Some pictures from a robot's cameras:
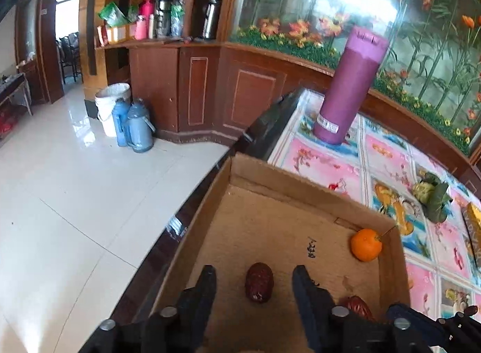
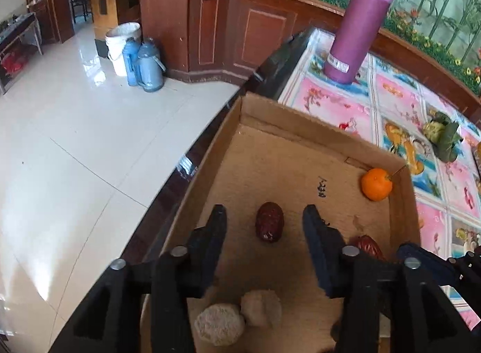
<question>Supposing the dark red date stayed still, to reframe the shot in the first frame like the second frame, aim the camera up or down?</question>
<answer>Down</answer>
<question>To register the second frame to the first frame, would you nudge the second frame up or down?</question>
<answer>Down</answer>
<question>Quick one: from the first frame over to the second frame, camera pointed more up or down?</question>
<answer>Down</answer>
